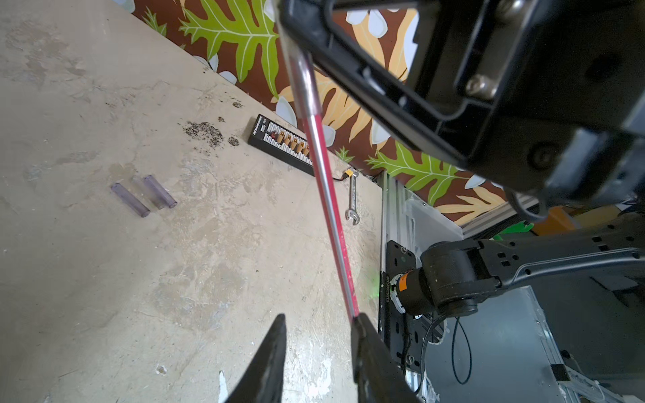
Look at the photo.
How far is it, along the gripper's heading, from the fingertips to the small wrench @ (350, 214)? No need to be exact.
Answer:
13 inches
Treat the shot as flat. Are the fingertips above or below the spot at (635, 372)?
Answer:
Above
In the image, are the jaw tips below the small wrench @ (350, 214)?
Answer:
Yes
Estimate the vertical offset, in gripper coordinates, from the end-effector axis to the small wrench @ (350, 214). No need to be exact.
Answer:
Down 5 inches
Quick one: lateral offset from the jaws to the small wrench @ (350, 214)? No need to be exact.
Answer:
Right 2 inches
